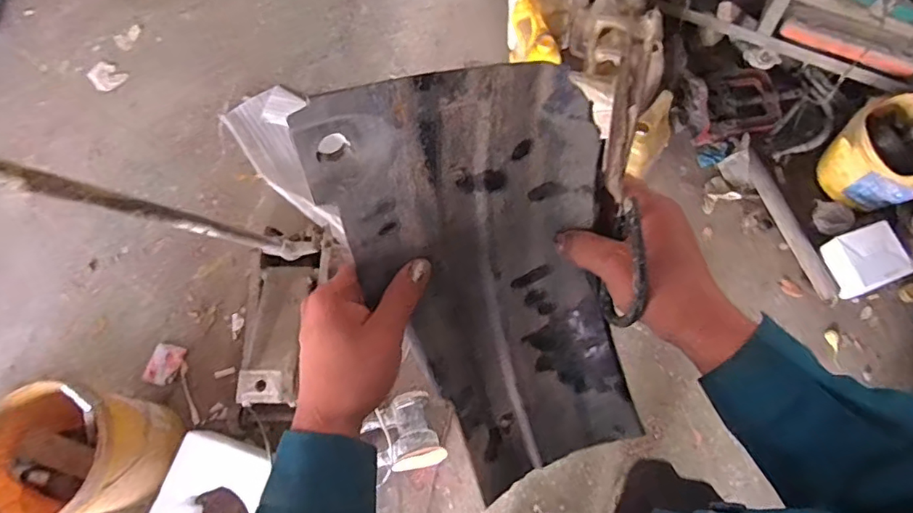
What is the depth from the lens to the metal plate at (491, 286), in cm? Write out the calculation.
Edge pixels: (416, 74), (587, 449)
Physical span across the view ≈ 33.0 cm
Span in pixels = √((587 − 416)² + (449 − 74)²) = 412 px
Focal length ≈ 530 px
Distance from the camera = focal length × physical span / span in pixels = 530 × 33.0 / 412 = 42.5 cm
